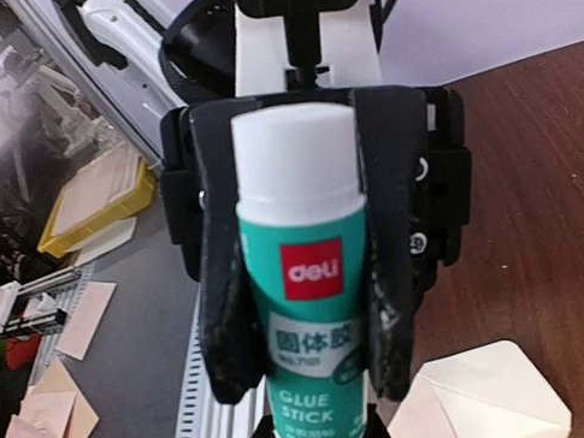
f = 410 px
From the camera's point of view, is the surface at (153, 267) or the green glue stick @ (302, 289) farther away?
The surface at (153, 267).
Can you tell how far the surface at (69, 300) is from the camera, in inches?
30.8 inches.
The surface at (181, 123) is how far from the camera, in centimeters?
12.7 centimeters.
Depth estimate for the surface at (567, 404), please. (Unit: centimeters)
27.8 centimeters.
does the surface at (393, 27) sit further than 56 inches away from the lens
No.
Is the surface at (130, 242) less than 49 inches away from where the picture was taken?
Yes.
